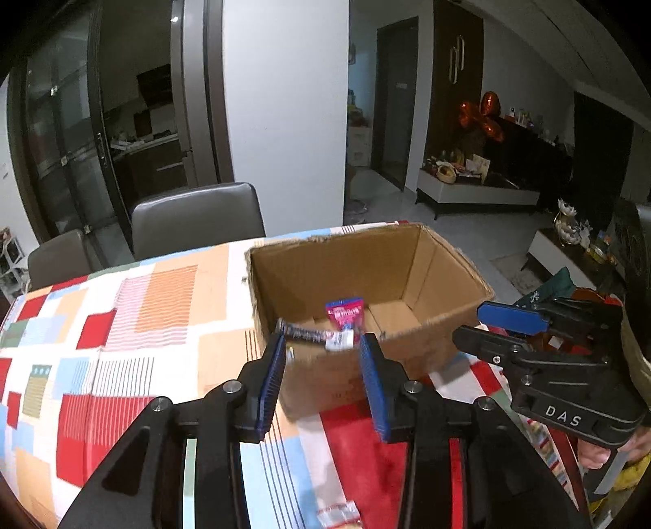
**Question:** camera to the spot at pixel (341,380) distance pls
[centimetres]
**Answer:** Roughly 21.4 cm.

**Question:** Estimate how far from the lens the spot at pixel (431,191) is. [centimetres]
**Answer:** Close to 213.6 cm.

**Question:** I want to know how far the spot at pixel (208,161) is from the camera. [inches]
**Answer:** Roughly 45.9 in.

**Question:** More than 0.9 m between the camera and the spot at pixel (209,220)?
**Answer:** No.

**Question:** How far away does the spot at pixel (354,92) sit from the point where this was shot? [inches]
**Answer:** Its depth is about 122.1 in.

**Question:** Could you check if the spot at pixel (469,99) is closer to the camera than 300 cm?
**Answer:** Yes.

